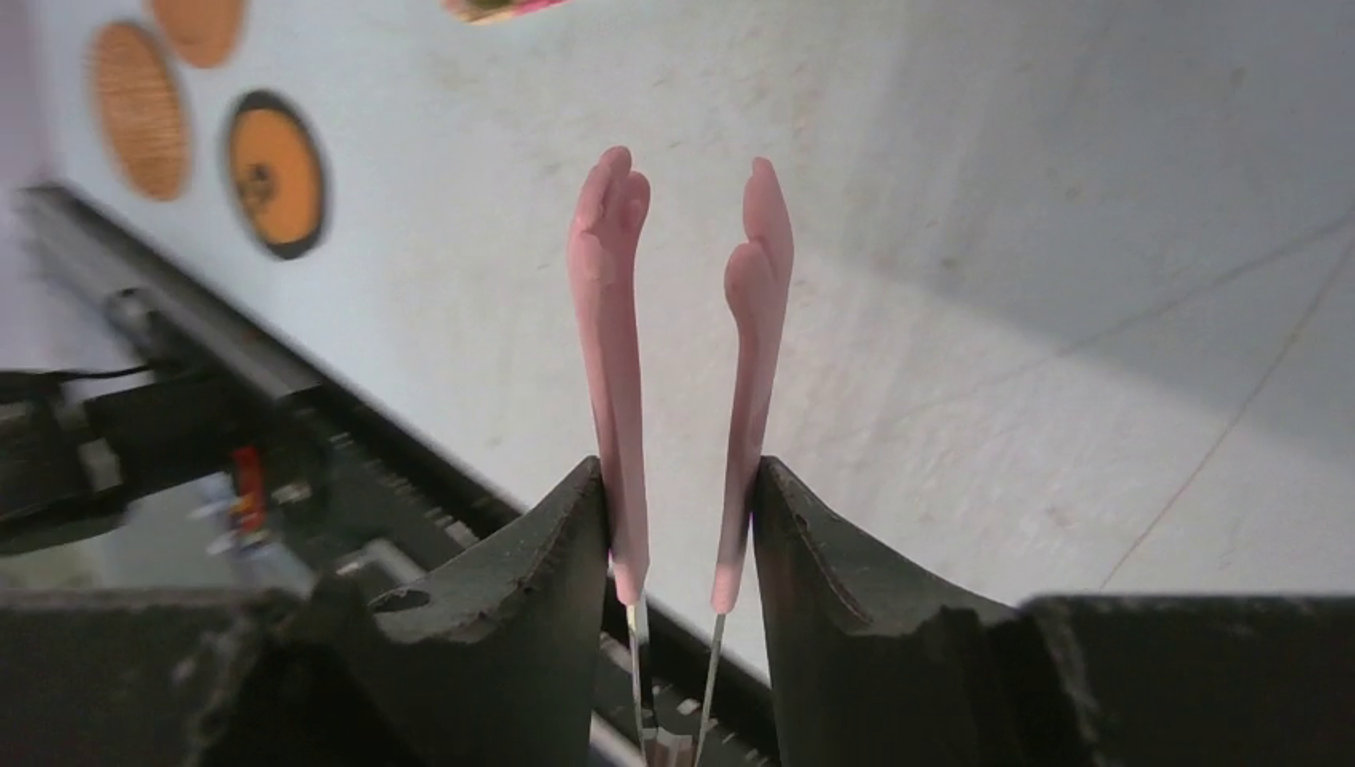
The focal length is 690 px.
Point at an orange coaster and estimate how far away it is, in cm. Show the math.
Location: (275, 166)
Endpoints: (252, 92), (302, 255)
Size in pixels = √((302 − 252)² + (255 − 92)²) = 170 px
Real size ≈ 8.3 cm
Depth = focal length × real size ÷ size in pixels = 690 × 8.3 ÷ 170 = 33.7 cm
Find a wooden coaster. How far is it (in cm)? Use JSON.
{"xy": [138, 104], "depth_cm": 39.4}
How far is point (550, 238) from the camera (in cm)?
26.1
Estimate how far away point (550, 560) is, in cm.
8.8
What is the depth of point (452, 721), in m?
0.06
